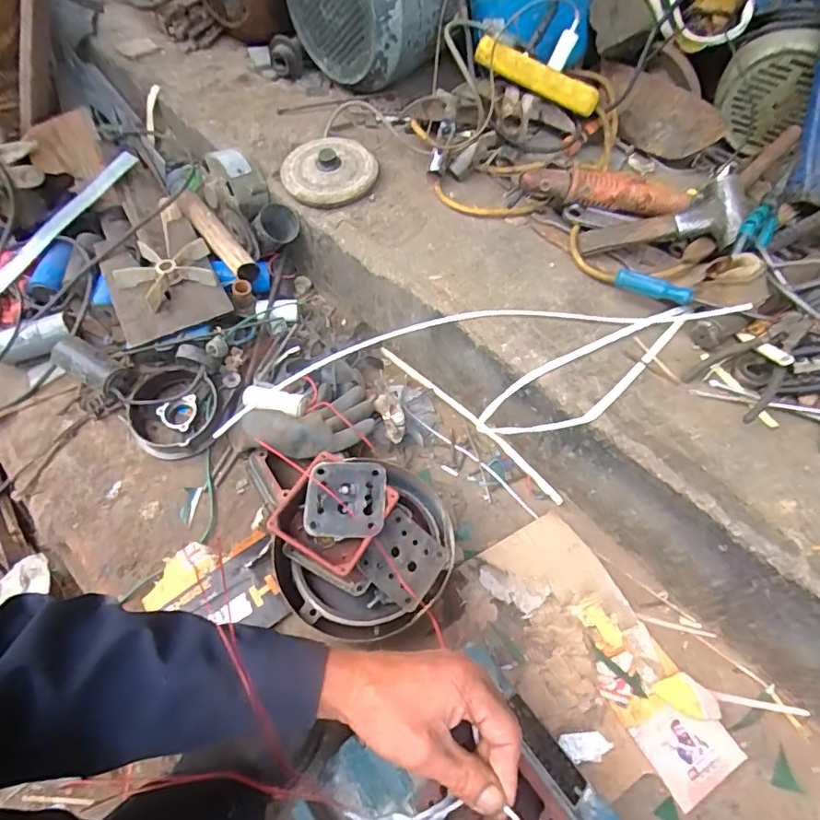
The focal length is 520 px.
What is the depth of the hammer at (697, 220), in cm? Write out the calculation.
Edges: (583, 254), (743, 187)
True size across the view ≈ 21.9 cm
Size in the image = √((743 - 583)² + (254 - 187)²) = 173 px
Depth = focal length · true size / size in the image = 520 · 21.9 / 173 = 65.8 cm
